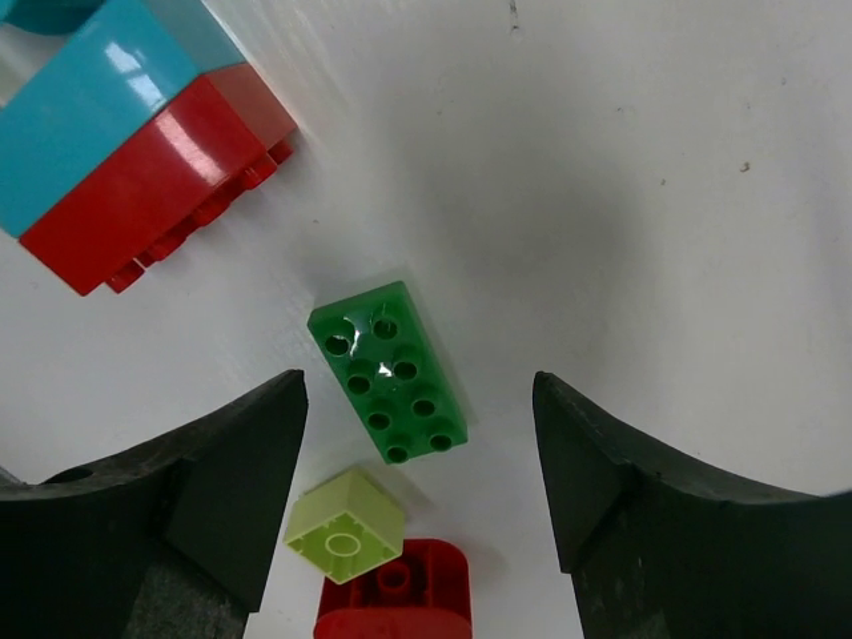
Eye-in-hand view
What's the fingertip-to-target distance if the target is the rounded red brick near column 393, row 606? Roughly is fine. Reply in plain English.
approx 10 cm

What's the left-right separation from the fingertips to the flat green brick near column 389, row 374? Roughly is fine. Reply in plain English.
Something like 1 cm to the left.

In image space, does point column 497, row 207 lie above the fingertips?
Yes.

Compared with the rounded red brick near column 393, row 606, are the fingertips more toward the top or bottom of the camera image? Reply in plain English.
The fingertips are nearer the top of the camera image than the rounded red brick near column 393, row 606.

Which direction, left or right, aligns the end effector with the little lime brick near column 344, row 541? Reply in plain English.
Should be left.

